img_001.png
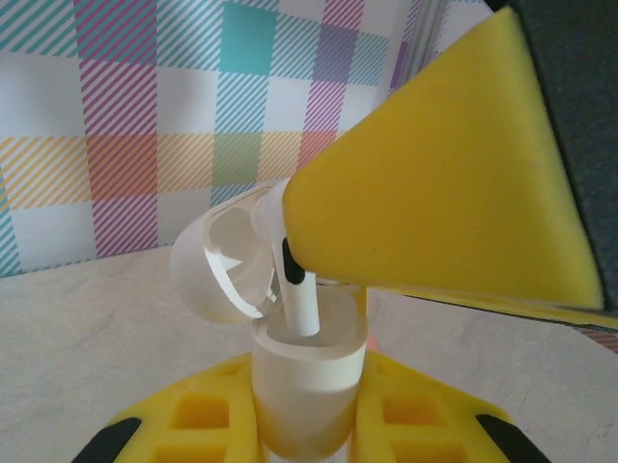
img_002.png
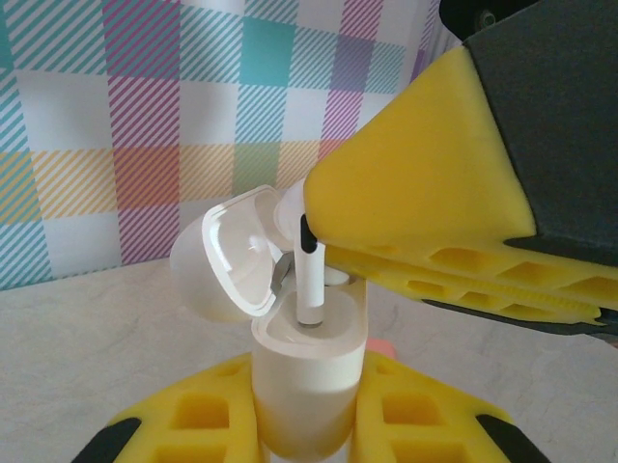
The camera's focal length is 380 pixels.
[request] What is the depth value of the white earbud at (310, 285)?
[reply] approx. 77 mm
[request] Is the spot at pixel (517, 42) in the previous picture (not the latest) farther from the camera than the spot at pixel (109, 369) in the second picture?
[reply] no
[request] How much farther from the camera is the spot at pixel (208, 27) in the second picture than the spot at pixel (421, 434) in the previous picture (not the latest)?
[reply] 434 mm
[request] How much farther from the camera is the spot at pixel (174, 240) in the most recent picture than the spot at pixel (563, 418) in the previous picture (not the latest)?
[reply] 175 mm
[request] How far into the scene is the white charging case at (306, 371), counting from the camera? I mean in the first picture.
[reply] approx. 60 mm
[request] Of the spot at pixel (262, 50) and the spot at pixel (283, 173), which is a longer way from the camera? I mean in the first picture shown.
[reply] the spot at pixel (283, 173)
